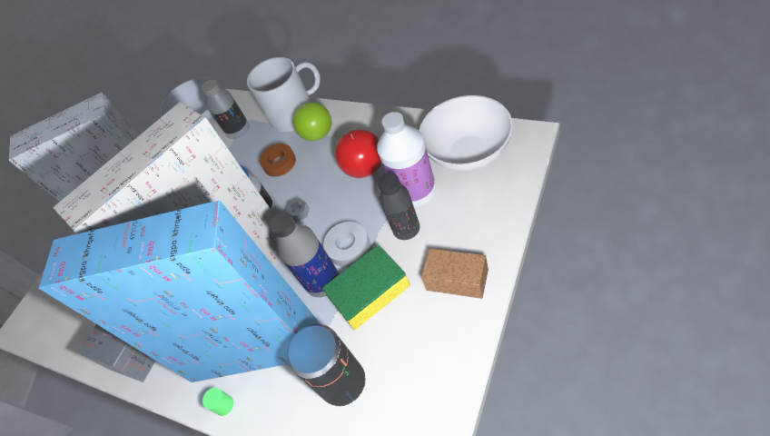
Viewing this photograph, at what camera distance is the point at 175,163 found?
0.651 m

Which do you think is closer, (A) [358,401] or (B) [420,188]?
(A) [358,401]

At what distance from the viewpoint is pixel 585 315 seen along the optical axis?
5.109 feet

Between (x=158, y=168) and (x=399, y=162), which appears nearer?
(x=158, y=168)

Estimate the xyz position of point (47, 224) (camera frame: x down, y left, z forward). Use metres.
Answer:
(0.029, 1.412, 2.314)

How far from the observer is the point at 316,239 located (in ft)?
2.469

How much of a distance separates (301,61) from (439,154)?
5.890 feet

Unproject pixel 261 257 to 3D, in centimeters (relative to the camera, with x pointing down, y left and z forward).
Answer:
(4.6, 14.3, 64.3)

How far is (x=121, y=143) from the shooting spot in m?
0.920

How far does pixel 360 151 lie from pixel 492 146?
8.47 inches

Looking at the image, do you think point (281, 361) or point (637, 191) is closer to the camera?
point (281, 361)

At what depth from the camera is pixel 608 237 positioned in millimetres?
1674

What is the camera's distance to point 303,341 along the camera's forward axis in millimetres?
652

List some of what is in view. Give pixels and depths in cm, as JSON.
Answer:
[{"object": "bottle", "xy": [225, 110], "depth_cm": 101.1}]

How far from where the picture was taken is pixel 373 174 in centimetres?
93.3

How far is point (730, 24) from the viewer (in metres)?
2.034

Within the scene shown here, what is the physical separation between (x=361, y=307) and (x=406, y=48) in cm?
186.2

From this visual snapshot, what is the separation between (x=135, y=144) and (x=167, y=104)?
1.693 feet
